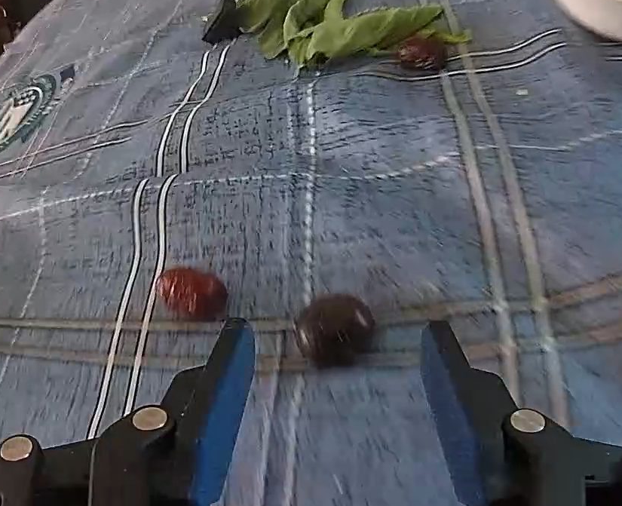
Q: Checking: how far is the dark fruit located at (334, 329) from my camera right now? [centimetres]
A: 15.0 centimetres
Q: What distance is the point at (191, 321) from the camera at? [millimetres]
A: 184 millimetres
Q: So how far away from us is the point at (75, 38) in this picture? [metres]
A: 0.430 metres
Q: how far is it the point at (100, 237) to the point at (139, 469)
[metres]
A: 0.182 metres
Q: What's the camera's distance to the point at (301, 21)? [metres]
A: 0.284 metres
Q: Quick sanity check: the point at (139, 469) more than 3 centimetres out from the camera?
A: yes
